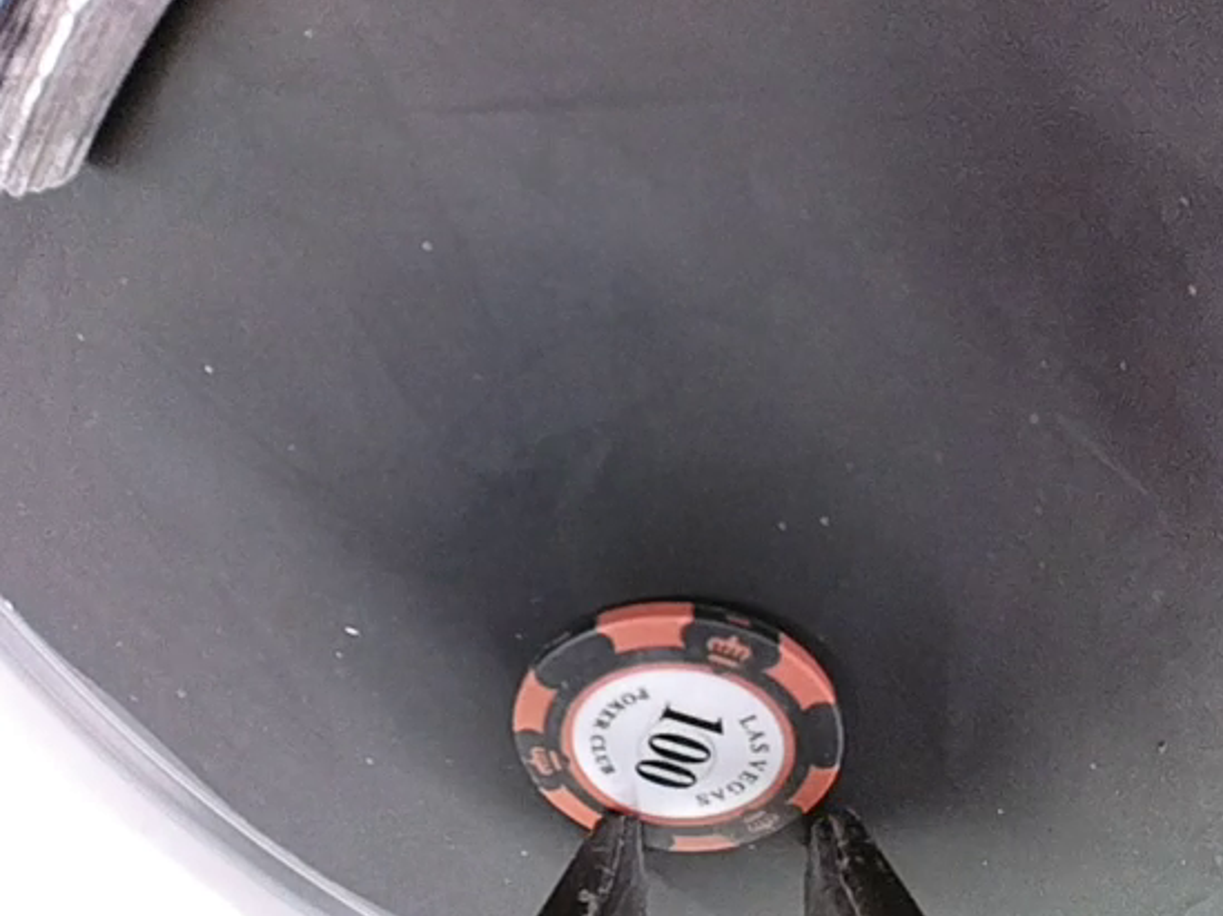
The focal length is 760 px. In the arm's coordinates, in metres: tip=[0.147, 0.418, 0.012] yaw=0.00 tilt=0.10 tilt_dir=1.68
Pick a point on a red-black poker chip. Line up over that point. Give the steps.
Red-black poker chip: pixel (680, 714)
Spot straight below the gripper: (727, 843)
Gap right in the picture ≈ -0.005 m
Gap up in the picture ≈ 0.025 m
Picture right, in the arm's axes = (cos(yaw), sin(yaw)) = (cos(0.00), sin(0.00)) = (1.000, 0.000)
Picture up, in the arm's axes = (-sin(yaw), cos(yaw)) = (0.000, 1.000)
Move = gap right * picture right + gap up * picture up = -0.005 * (1.000, 0.000) + 0.025 * (0.000, 1.000) = (-0.005, 0.025) m
New position = tip + move = (0.147, 0.418) + (-0.005, 0.025) = (0.142, 0.443) m
Length of the move = sqrt((-0.005)^2 + 0.025^2) = 0.025 m
Lined up before moving (within 0.02 m)? 0.025 >= 0.02, so no
